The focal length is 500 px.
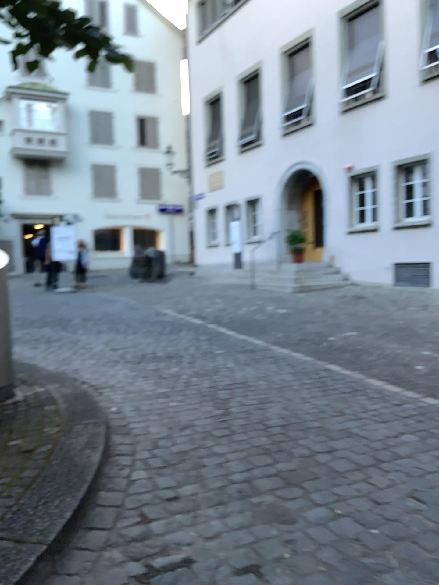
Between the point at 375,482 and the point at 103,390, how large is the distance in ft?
7.48

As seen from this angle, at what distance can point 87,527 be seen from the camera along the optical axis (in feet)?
7.05

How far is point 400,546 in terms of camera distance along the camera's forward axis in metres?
2.16

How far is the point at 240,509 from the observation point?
2402mm

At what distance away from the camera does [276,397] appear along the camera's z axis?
14.0 feet

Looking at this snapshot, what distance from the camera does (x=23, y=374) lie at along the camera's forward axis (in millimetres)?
4246

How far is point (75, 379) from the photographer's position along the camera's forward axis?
14.0 feet

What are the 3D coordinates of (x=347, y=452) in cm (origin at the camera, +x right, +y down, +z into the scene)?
(82, 105, 315)

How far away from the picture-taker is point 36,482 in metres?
2.38

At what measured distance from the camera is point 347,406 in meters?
4.09

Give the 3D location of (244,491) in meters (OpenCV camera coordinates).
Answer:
(0.14, 1.07, 2.59)

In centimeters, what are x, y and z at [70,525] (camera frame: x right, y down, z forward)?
(-63, 103, 213)

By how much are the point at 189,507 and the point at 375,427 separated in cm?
178

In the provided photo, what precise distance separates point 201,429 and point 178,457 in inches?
19.3

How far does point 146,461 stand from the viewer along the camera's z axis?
286 cm
